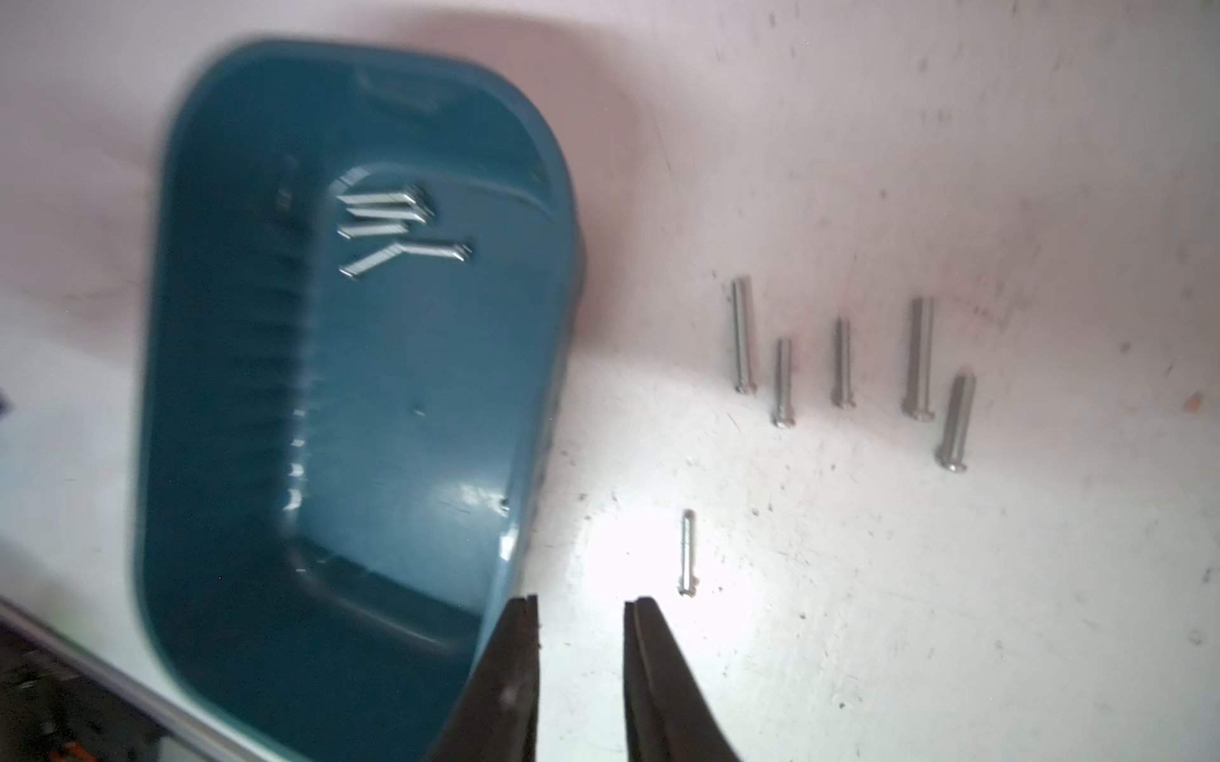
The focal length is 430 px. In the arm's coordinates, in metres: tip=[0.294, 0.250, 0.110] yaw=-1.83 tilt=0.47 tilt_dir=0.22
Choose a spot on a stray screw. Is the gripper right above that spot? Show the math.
Stray screw: pixel (688, 580)
Where the gripper would land: (649, 489)
Error right in the picture ≈ 0.017 m
Error up in the picture ≈ -0.037 m
Picture right, in the arm's axes = (cos(yaw), sin(yaw)) = (cos(-1.83), sin(-1.83)) = (-0.256, -0.967)
Picture up, in the arm's axes = (-sin(yaw), cos(yaw)) = (0.967, -0.256)
Move = error right × picture right + error up × picture up = 0.017 × (-0.256, -0.967) + (-0.037) × (0.967, -0.256) = (-0.040, -0.007) m
Target = tip + move = (0.294, 0.250) + (-0.040, -0.007) = (0.254, 0.243) m
Distance to move = √((-0.040)² + (-0.007)²) = 0.041 m
Lined up (within 0.02 m)? 0.041 ≥ 0.02, so no
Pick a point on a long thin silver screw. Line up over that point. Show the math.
Long thin silver screw: pixel (950, 456)
Where the gripper would land: (649, 489)
Error right in the picture ≈ 0.115 m
Error up in the picture ≈ 0.020 m
Picture right, in the arm's axes = (cos(yaw), sin(yaw)) = (cos(-1.83), sin(-1.83)) = (-0.256, -0.967)
Picture up, in the arm's axes = (-sin(yaw), cos(yaw)) = (0.967, -0.256)
Move = error right × picture right + error up × picture up = 0.115 × (-0.256, -0.967) + 0.020 × (0.967, -0.256) = (-0.010, -0.116) m
Target = tip + move = (0.294, 0.250) + (-0.010, -0.116) = (0.284, 0.134) m
Distance to move = √((-0.010)² + (-0.116)²) = 0.116 m
Already lined up (within 0.02 m)? 0.116 ≥ 0.02, so no
